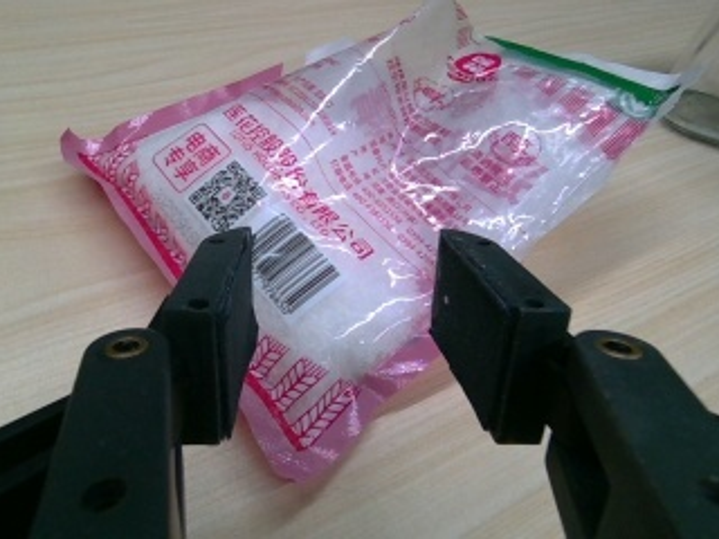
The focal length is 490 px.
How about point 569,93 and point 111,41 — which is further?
point 111,41

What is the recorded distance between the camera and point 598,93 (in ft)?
0.707

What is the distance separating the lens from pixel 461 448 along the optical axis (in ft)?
0.514

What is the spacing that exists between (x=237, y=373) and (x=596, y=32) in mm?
427

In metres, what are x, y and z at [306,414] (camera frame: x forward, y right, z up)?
(0.140, -0.016, -0.042)

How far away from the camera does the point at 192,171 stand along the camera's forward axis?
0.559 feet

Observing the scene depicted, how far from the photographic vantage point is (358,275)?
159 mm

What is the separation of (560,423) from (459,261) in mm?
35

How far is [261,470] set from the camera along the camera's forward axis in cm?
13.9

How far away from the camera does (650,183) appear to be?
0.274m

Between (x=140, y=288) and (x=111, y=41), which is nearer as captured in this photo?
(x=140, y=288)

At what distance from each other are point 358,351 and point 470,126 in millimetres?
110

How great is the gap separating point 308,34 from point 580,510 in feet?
1.018

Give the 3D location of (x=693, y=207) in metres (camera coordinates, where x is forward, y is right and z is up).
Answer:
(0.267, 0.171, 0.032)

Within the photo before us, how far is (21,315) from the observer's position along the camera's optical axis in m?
0.151

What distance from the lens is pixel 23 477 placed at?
0.059m

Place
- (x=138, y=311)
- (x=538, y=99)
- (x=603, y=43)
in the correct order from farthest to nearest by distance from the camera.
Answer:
1. (x=603, y=43)
2. (x=538, y=99)
3. (x=138, y=311)

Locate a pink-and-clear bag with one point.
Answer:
(367, 214)
